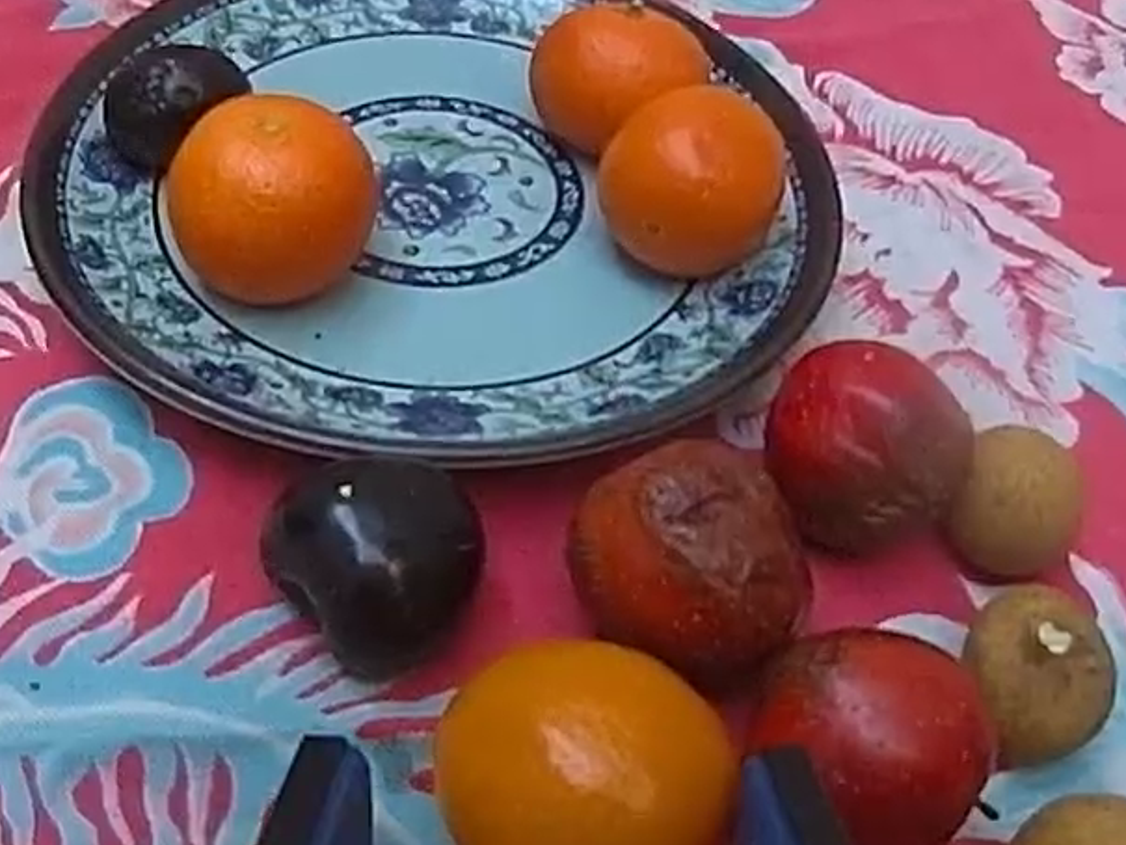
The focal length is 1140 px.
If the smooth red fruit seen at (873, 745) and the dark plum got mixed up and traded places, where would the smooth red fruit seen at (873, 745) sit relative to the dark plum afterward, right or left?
left
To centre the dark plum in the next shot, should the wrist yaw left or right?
left
